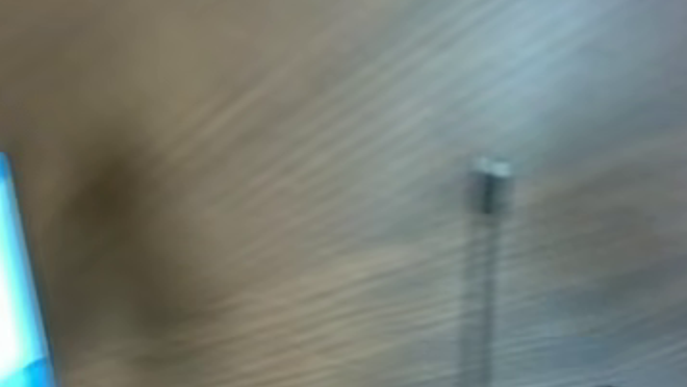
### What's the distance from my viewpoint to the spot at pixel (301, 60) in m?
Approximately 0.341 meters.

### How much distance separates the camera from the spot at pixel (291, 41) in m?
Approximately 0.342 meters.

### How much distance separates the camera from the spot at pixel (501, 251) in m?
Approximately 0.316 meters.

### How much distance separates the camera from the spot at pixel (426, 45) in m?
Approximately 0.319 meters.

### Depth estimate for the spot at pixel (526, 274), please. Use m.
Approximately 0.314 meters.

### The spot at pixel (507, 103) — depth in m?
Approximately 0.309 meters.

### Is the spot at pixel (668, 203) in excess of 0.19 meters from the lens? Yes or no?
Yes.

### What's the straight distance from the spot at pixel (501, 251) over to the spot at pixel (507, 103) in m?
Approximately 0.073 meters.

